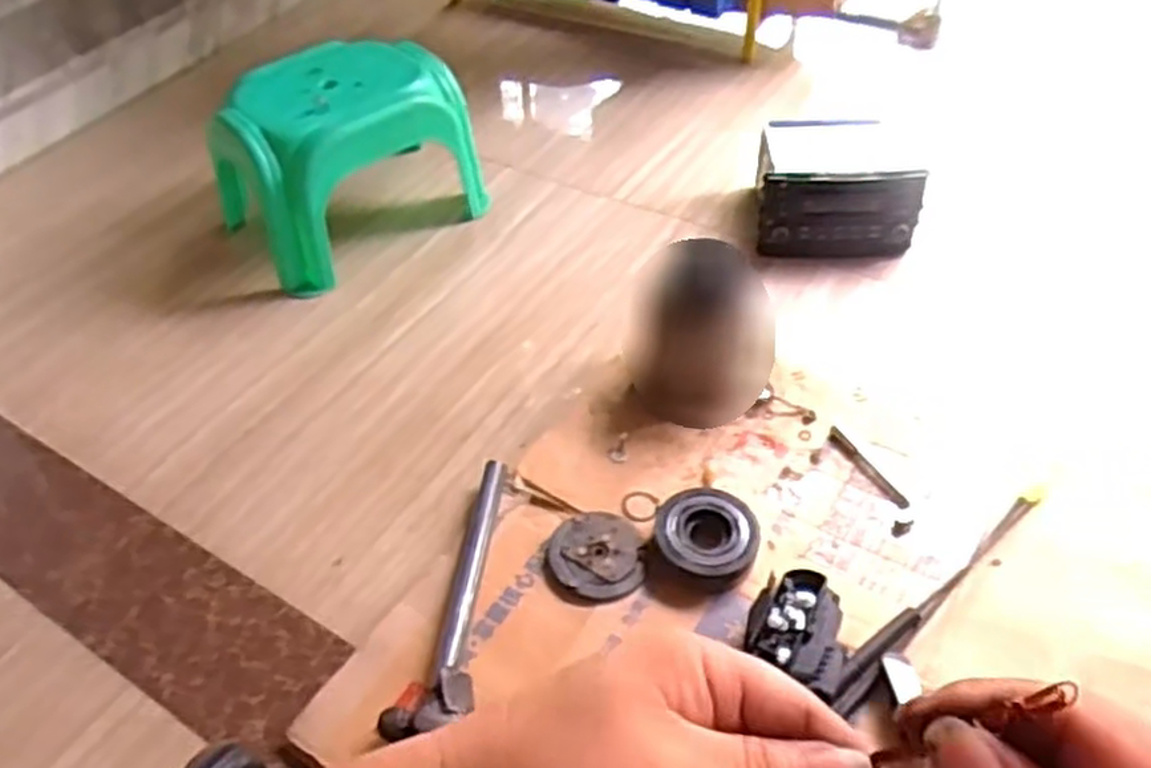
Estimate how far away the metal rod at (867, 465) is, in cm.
96.3
